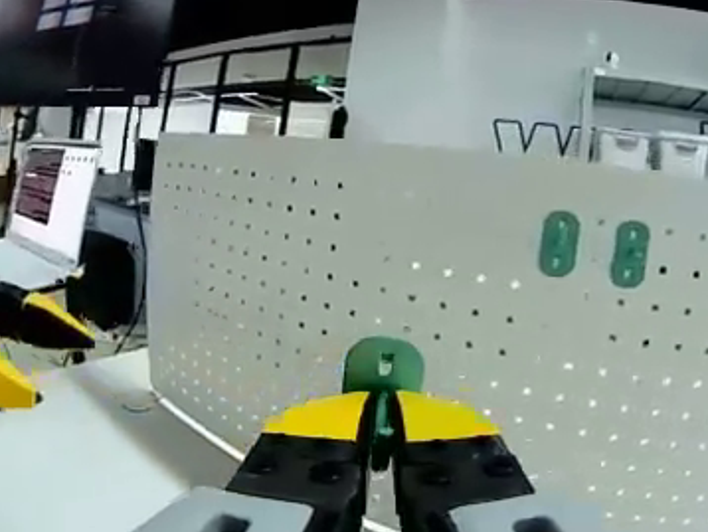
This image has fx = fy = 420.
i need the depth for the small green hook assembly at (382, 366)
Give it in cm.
around 13.0 cm
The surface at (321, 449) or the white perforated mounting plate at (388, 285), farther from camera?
the white perforated mounting plate at (388, 285)
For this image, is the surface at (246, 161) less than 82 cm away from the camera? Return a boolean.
true
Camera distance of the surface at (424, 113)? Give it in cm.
around 263.2 cm
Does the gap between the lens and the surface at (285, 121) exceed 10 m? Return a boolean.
false
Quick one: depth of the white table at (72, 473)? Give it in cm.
around 34.3 cm
